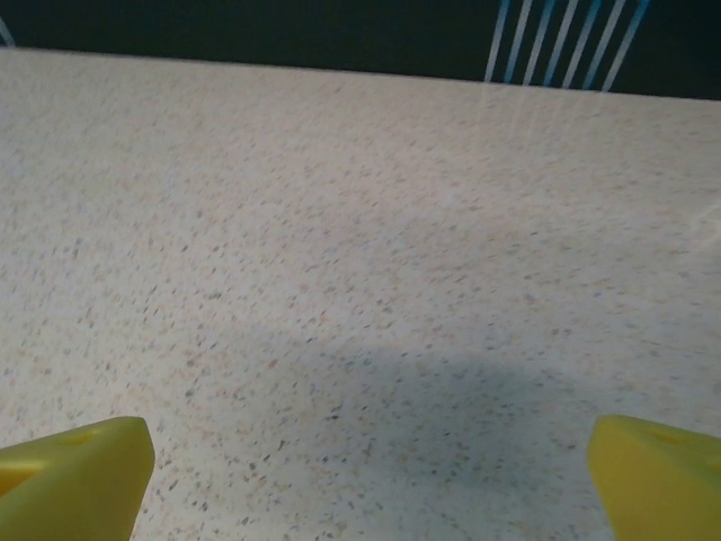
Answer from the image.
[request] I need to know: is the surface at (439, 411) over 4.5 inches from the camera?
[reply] Yep.
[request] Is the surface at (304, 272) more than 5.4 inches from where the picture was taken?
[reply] Yep.
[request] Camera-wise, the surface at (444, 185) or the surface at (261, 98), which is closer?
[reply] The surface at (444, 185).
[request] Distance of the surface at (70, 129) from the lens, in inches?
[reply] 14.6 inches.
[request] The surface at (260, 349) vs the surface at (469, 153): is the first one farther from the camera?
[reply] Nope.
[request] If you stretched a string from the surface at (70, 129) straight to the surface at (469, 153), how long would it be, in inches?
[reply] 13.2 inches.
